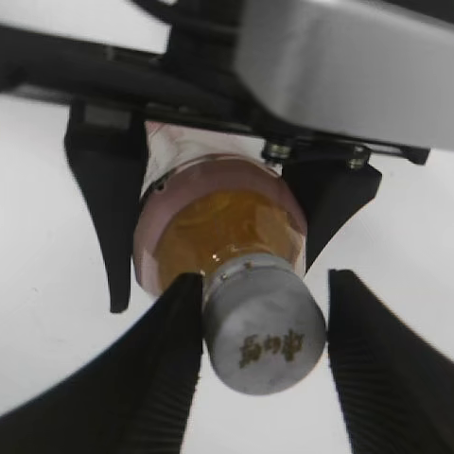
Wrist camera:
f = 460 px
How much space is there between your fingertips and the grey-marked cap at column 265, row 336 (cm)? Something like 1.9 centimetres.
